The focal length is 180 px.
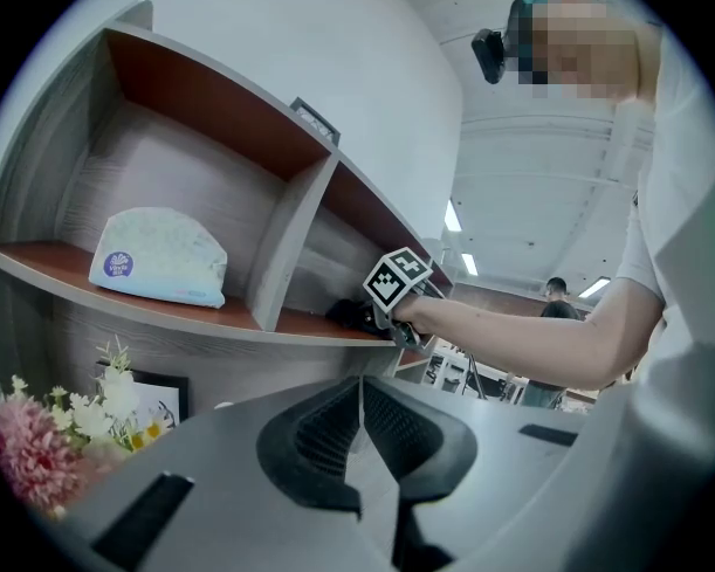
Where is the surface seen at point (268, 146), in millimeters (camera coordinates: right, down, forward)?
(-114, -176, 176)

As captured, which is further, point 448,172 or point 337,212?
point 448,172

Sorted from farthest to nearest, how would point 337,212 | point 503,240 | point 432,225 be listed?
1. point 503,240
2. point 432,225
3. point 337,212

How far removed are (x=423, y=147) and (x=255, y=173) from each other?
58.9 cm

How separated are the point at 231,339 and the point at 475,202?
300.6 cm

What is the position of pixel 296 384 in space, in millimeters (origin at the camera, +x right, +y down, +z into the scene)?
(-138, 221, 357)

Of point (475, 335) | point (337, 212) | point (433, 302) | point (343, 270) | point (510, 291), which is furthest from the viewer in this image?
point (510, 291)

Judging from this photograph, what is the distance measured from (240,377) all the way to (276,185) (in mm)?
338

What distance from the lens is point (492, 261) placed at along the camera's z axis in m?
3.53

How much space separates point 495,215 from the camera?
217.4 centimetres

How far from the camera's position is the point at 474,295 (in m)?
4.51

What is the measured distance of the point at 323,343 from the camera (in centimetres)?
22.1

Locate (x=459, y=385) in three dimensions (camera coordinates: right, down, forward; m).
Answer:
(1.618, 1.604, 2.359)

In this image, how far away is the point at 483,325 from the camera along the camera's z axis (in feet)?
0.68

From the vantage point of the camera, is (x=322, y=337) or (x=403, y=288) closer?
(x=322, y=337)

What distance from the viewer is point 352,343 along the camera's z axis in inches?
10.36

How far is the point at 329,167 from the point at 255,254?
167 mm

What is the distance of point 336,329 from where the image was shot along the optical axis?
0.29 meters

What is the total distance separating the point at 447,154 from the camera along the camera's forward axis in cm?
67.9

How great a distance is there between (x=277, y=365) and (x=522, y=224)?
3.35m

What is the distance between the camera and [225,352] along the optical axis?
0.799ft

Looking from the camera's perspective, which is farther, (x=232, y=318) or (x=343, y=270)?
(x=343, y=270)

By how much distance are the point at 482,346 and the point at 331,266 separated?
30.6 centimetres
